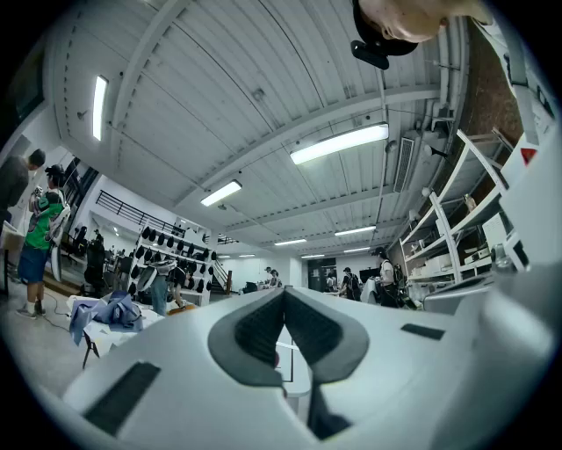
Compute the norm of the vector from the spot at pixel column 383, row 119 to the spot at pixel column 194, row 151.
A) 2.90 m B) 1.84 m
A
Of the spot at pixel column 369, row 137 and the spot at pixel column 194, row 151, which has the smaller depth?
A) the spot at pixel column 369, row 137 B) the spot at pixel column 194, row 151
A
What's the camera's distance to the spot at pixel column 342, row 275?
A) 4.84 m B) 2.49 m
A
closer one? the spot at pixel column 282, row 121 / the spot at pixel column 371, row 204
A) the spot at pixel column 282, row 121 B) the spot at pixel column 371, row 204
A
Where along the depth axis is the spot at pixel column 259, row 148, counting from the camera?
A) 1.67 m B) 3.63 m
A
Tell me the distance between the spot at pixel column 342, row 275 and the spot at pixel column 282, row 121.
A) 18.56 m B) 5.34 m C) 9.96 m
B
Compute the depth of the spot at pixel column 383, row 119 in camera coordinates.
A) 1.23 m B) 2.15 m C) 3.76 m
A
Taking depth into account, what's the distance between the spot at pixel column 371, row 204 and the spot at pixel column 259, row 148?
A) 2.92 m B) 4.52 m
A
